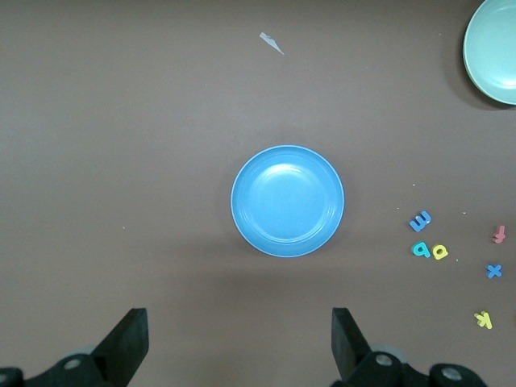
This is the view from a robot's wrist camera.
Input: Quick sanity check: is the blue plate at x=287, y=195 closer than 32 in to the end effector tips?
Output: yes
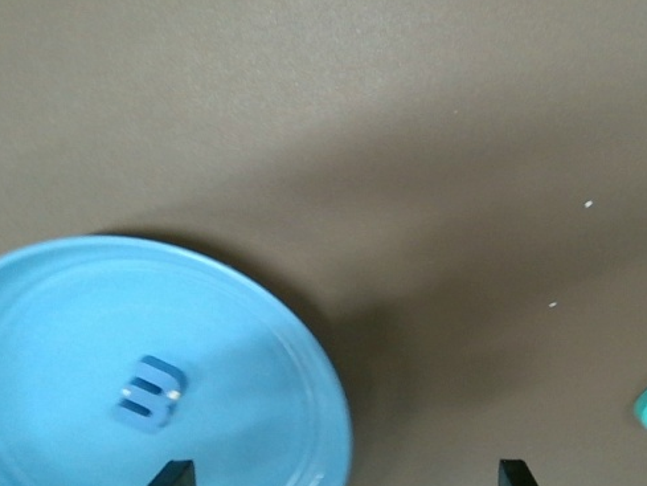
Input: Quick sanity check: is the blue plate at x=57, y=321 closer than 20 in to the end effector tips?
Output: yes
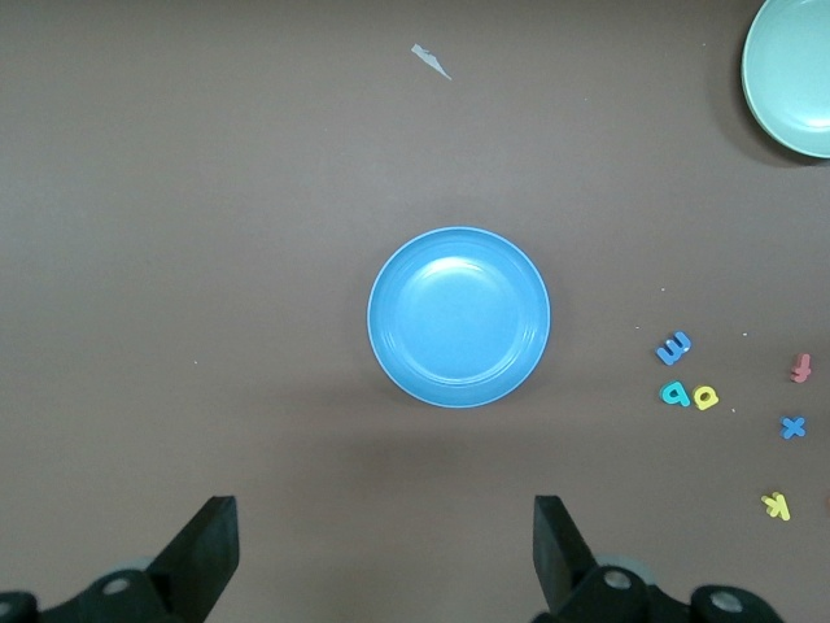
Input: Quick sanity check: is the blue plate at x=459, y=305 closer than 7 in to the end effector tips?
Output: no
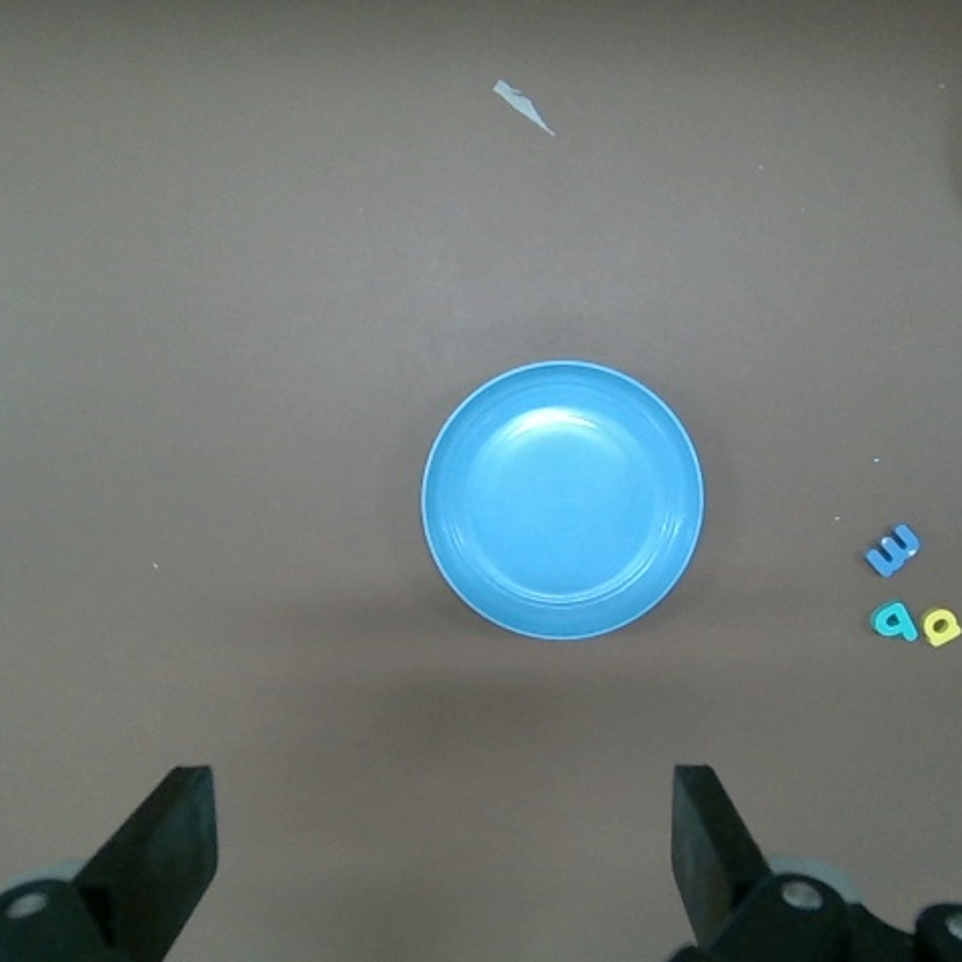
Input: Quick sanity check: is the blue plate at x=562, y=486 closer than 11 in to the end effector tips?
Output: no
